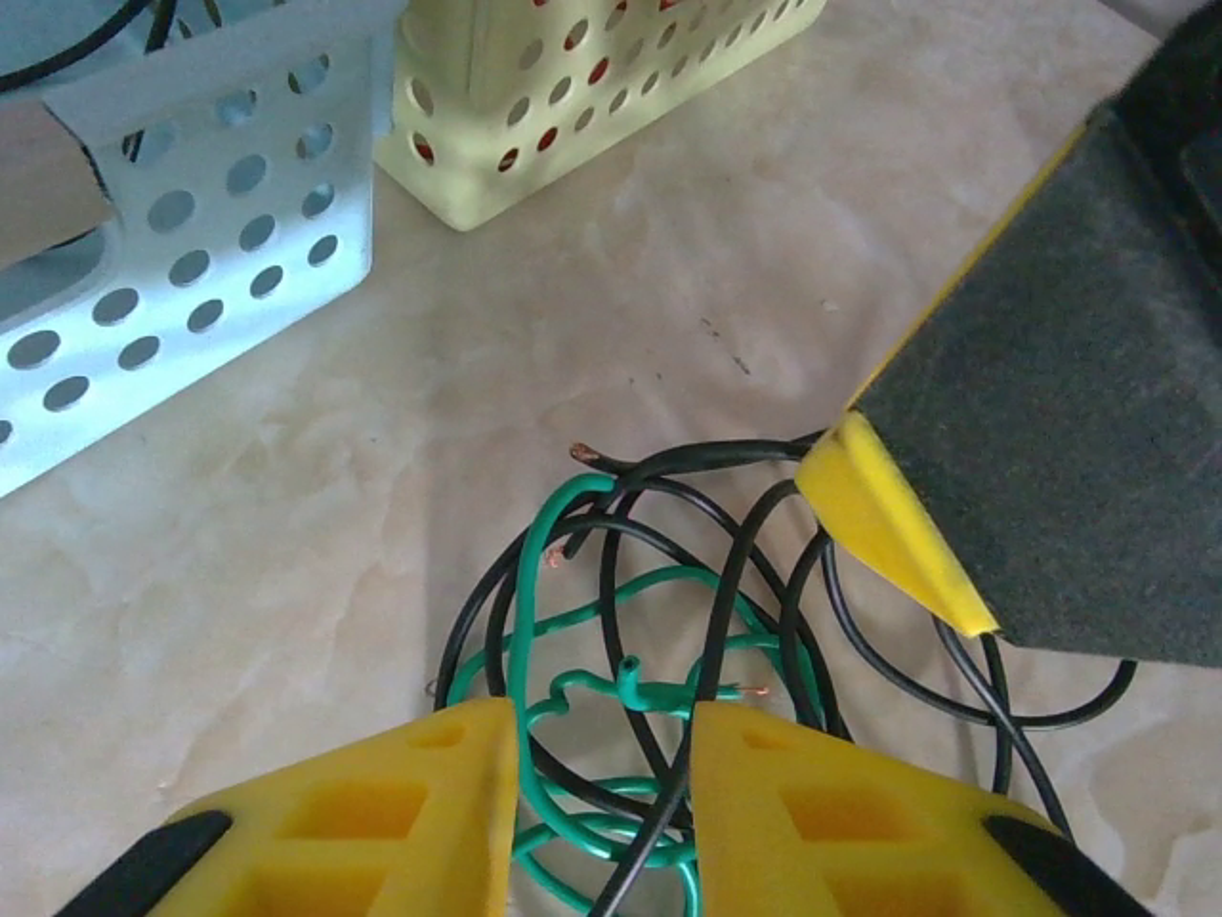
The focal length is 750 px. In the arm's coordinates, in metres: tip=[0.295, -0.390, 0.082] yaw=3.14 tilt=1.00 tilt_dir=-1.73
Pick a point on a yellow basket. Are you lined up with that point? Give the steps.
Yellow basket: at (516, 90)
Going straight down, the gripper lands at: (539, 785)
Offset right in the picture ≈ -0.018 m
Offset up in the picture ≈ 0.142 m
Picture right, in the arm's axes = (cos(yaw), sin(yaw)) = (cos(3.14), sin(3.14)) = (-1.000, 0.002)
Picture up, in the arm's axes = (-sin(yaw), cos(yaw)) = (-0.002, -1.000)
Move = offset right · picture right + offset up · picture up = -0.018 · (-1.000, 0.002) + 0.142 · (-0.002, -1.000) = (0.018, -0.142) m
Goal = tip + move = (0.295, -0.390) + (0.018, -0.142) = (0.313, -0.532) m
Length of the move = √(0.018² + (-0.142)²) = 0.143 m
Lined up (within 0.02 m)? 0.143 ≥ 0.02, so no
